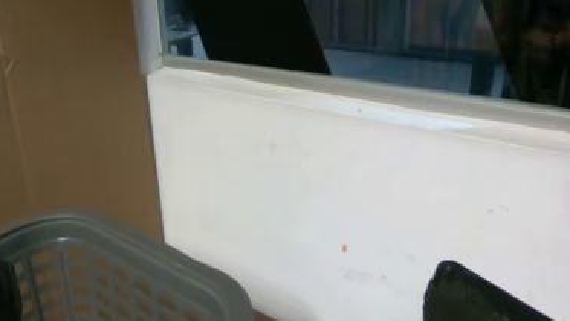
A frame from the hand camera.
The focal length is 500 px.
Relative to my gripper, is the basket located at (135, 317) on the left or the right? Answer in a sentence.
Relative to the gripper, the basket located at (135, 317) is on the left.
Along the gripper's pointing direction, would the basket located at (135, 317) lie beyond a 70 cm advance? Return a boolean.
false
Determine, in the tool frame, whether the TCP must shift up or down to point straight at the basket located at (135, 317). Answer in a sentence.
In gripper coordinates, pointing straight at the basket located at (135, 317) requires the gripper to move down.
